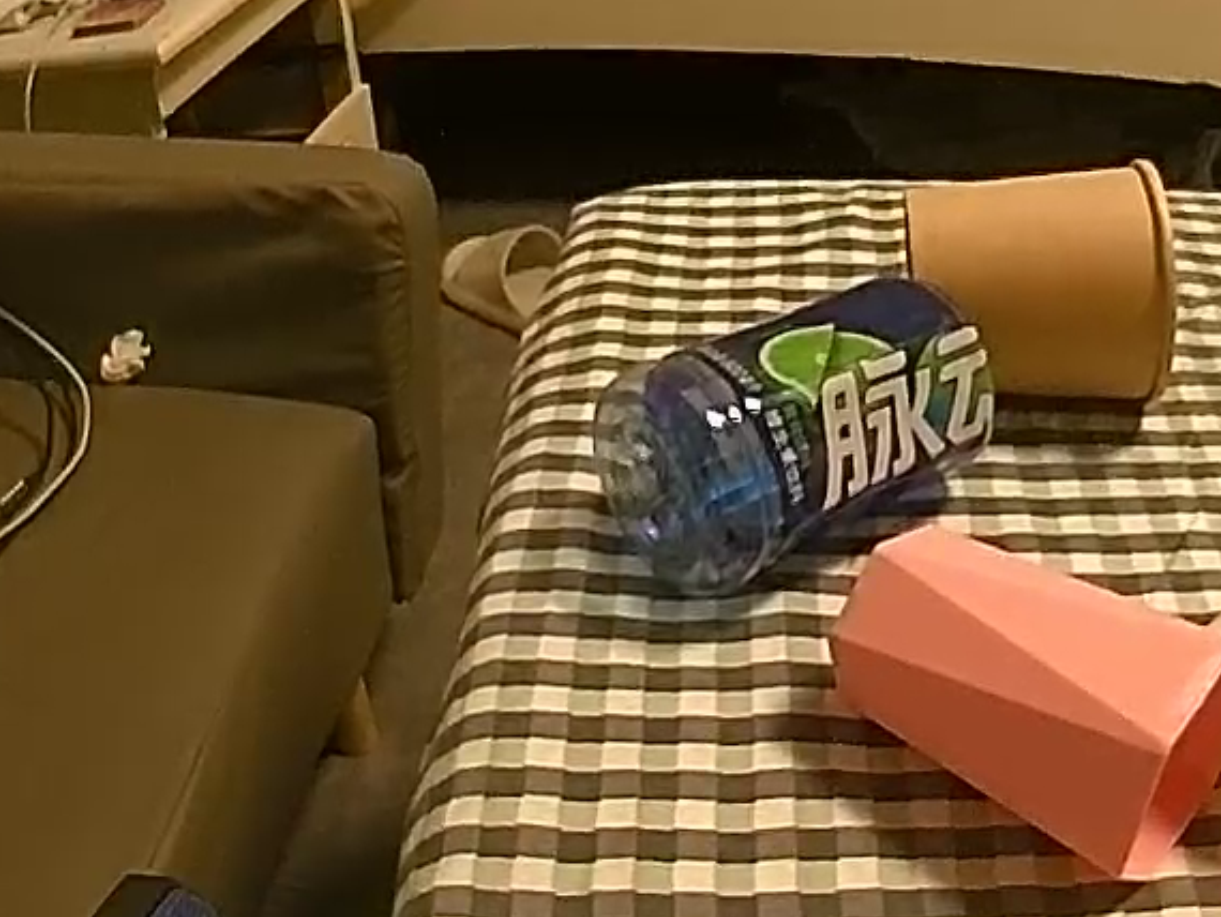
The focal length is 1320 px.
If the brown paper cup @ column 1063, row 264 got shoved away from the blue bottle @ column 836, row 410, would it move to the right from the camera's view?

Yes.

Suppose someone rolled the blue bottle @ column 836, row 410 directly at the brown paper cup. Would it head toward the left or right of the photo?

Right.

